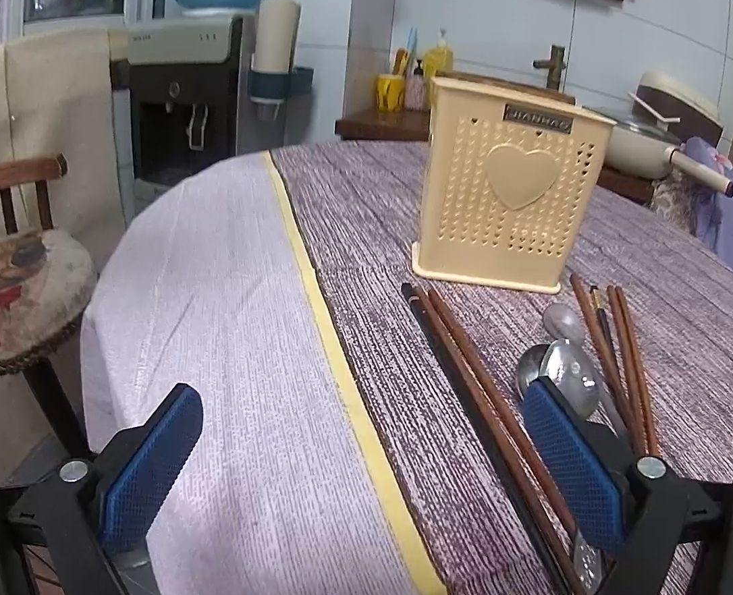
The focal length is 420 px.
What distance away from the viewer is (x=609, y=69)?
1015 mm

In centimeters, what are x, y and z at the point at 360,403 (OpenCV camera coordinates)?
(-0.3, 5.7, 21.8)

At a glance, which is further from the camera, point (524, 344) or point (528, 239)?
point (528, 239)

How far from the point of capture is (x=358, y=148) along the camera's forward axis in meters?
0.68

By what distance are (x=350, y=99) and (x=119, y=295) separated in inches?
35.94

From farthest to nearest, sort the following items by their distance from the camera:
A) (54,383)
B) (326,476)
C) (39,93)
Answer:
1. (39,93)
2. (54,383)
3. (326,476)

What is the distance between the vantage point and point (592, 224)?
1.629ft

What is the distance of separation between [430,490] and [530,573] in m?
0.06

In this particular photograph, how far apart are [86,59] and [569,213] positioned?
3.260ft

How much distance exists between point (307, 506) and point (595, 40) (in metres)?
1.43

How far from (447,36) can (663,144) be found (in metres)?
0.77

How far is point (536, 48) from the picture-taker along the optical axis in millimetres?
1064

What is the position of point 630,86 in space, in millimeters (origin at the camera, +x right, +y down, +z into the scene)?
(870, -669, 1017)

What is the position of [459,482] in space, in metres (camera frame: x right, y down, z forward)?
(0.044, 0.089, 0.181)

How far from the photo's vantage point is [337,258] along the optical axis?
1.139ft

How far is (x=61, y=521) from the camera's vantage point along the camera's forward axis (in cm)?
5.0

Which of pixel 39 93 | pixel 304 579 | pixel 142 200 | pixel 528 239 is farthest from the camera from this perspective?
pixel 142 200

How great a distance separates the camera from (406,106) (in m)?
1.17

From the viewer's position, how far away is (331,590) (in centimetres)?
13.1

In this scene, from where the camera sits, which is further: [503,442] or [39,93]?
[39,93]

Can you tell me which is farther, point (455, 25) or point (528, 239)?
point (455, 25)

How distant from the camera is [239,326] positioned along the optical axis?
26.1cm

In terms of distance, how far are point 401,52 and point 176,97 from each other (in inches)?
29.06
